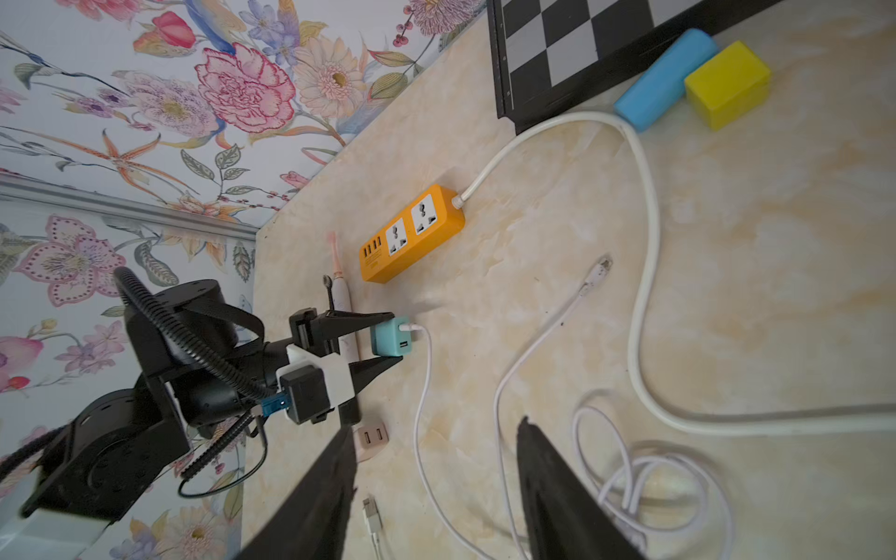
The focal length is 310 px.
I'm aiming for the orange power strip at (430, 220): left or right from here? left
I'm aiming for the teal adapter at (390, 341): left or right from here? left
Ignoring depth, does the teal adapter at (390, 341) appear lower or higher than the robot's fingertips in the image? higher
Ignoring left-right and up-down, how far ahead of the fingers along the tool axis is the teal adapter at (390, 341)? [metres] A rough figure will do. 0.21
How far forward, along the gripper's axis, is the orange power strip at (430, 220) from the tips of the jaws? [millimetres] 269
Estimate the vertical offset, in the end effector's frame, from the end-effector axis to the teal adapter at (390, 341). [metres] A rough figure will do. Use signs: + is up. -0.13
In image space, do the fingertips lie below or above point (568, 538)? above
